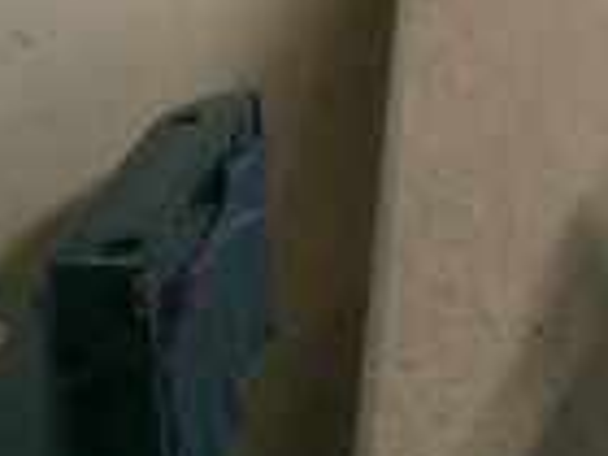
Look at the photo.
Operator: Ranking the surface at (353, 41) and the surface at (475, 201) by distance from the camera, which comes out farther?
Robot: The surface at (353, 41)
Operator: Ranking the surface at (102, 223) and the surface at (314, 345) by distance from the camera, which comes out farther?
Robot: The surface at (314, 345)
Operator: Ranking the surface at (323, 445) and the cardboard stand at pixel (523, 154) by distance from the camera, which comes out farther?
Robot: The surface at (323, 445)
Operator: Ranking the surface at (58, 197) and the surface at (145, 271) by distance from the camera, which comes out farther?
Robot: The surface at (58, 197)
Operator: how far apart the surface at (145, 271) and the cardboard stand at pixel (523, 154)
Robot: Approx. 0.040 metres
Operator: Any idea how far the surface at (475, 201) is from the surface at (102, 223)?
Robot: Approx. 0.033 metres
